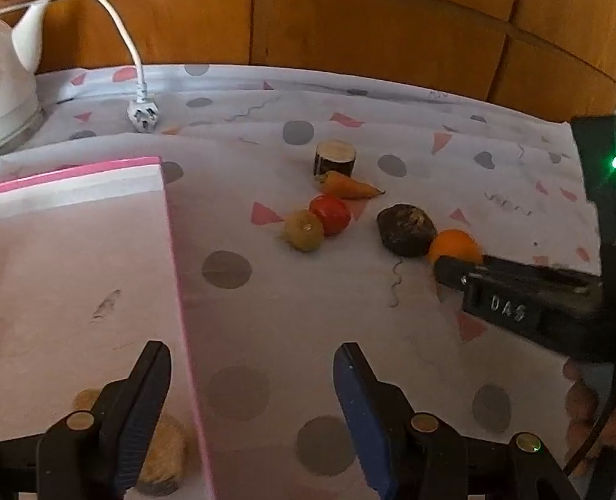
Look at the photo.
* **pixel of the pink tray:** (113,263)
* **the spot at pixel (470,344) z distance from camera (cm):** 22.4
